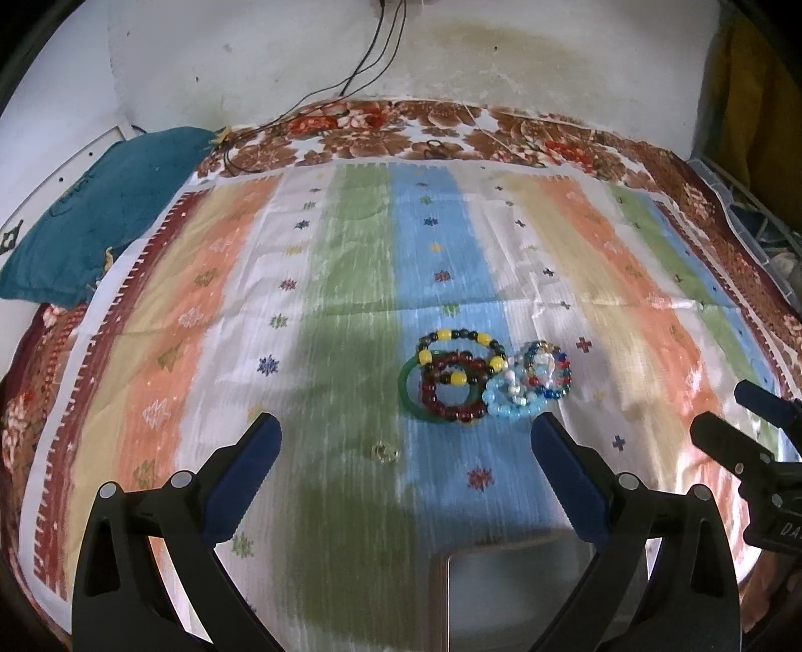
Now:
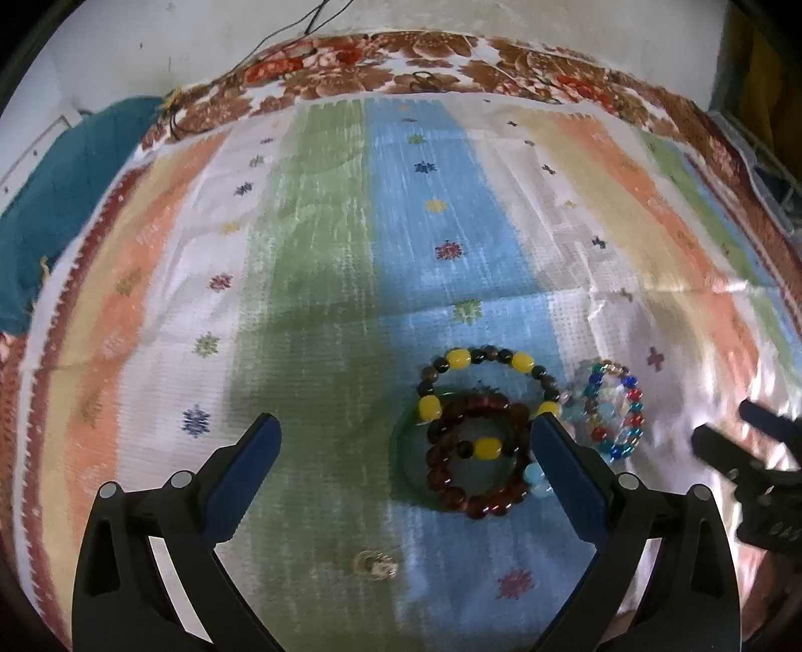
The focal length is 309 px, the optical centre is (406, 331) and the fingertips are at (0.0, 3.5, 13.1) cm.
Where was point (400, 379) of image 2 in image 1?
[407, 344]
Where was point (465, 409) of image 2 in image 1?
[446, 360]
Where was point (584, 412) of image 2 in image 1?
[524, 368]
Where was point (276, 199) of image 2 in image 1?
[327, 234]
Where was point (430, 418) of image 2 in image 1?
[424, 362]
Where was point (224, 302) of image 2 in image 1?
[291, 297]
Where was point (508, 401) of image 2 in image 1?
[472, 357]
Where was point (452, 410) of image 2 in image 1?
[438, 359]
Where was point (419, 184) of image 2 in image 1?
[426, 232]
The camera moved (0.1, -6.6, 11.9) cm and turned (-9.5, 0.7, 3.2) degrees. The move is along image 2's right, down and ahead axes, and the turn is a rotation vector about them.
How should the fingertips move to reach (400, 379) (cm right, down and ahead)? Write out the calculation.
In image 1: (407, 344)
Lens distortion: small
Corrected for the turn = (407, 344) rotated by (9.5, -0.7, -3.2) degrees = (403, 293)
Disparity in y = 293 - 379 = -86 px
Pixels from centre = 293 - 331 = -38 px
Depth = (focal length * move down - pixels from centre * move ahead) / disparity = (309 * (-6.6) - (-38) * 11.9) / (-86) = (-2039.4 - (-452.2)) / (-86) = -1587.2 / (-86) = 18.5 cm
Right of the camera = (x - centre x) * depth / focal length = (400 - 406) * 18.5 / 309 = -0.4 cm
Down from the camera = (y - centre y) * depth / focal length = (379 - 331) * 18.5 / 309 = 2.9 cm
Offset = (right, down, depth) - fingertips = (-0.4, 2.9, 18.5) - (0.0, 3.5, 13.1) = (-0.4, -0.6, 5.4) cm
Between the fingers? no
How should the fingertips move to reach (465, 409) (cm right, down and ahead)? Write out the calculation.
In image 1: (446, 360)
Lens distortion: small
Corrected for the turn = (446, 360) rotated by (9.5, -0.7, -3.2) degrees = (442, 306)
Disparity in y = 306 - 409 = -103 px
Pixels from centre = 306 - 331 = -25 px
Depth = (focal length * move down - pixels from centre * move ahead) / disparity = (309 * (-6.6) - (-25) * 11.9) / (-103) = (-2039.4 - (-297.5)) / (-103) = -1741.9 / (-103) = 16.9 cm
Right of the camera: about 3.4 cm
Down from the camera: about 4.4 cm
Offset = (right, down, depth) - fingertips = (3.4, 4.4, 16.9) - (0.0, 3.5, 13.1) = (3.4, 0.9, 3.8) cm
Between the fingers? no
